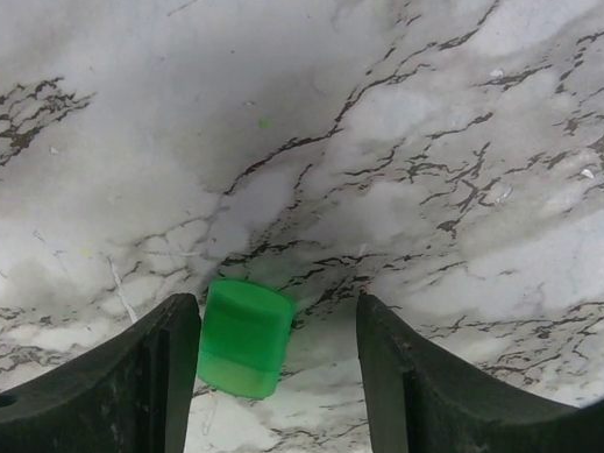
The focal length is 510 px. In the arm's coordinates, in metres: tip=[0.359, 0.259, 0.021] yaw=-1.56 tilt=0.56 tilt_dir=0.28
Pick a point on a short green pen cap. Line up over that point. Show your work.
Short green pen cap: pixel (246, 338)
Where the gripper would land: (276, 307)
Offset right in the picture ≈ -0.007 m
Offset up in the picture ≈ -0.005 m
Picture right, in the arm's axes = (cos(yaw), sin(yaw)) = (cos(-1.56), sin(-1.56)) = (0.011, -1.000)
Picture up, in the arm's axes = (-sin(yaw), cos(yaw)) = (1.000, 0.011)
Move = offset right * picture right + offset up * picture up = -0.007 * (0.011, -1.000) + (-0.005) * (1.000, 0.011) = (-0.005, 0.007) m
Target = tip + move = (0.359, 0.259) + (-0.005, 0.007) = (0.354, 0.266) m
Distance to move = sqrt((-0.005)^2 + 0.007^2) = 0.009 m
Lined up already (within 0.02 m)? 0.009 < 0.02, so yes
